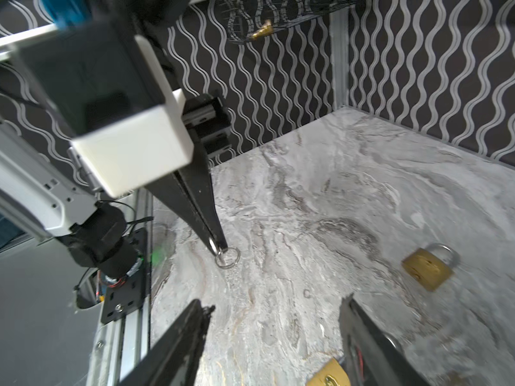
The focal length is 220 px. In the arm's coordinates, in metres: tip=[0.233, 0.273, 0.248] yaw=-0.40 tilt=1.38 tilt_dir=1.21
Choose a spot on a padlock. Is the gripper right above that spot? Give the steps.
Padlock: pixel (422, 264)
Going straight down, the gripper lands: below the image
Gap right in the image ≈ 0.183 m
Gap up in the image ≈ 0.136 m
Image right, in the arm's axes = (cos(yaw), sin(yaw)) = (cos(-0.40), sin(-0.40)) = (0.921, -0.389)
Image up, in the arm's axes = (-sin(yaw), cos(yaw)) = (0.389, 0.921)
Move = gap right × image right + gap up × image up = 0.183 × (0.921, -0.389) + 0.136 × (0.389, 0.921) = (0.221, 0.054) m
New position = tip + move = (0.233, 0.273) + (0.221, 0.054) = (0.454, 0.327) m
Distance to move = √(0.221² + 0.054²) = 0.228 m
Lined up (within 0.02 m)? 0.228 ≥ 0.02, so no
